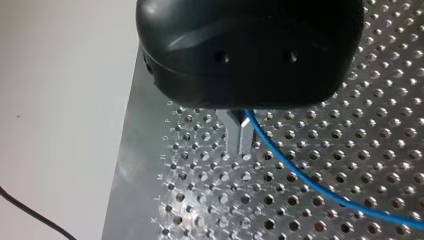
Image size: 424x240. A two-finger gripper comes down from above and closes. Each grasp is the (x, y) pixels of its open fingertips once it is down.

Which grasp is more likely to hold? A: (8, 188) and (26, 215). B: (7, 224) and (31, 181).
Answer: B

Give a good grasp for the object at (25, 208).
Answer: [[15, 218], [31, 193]]

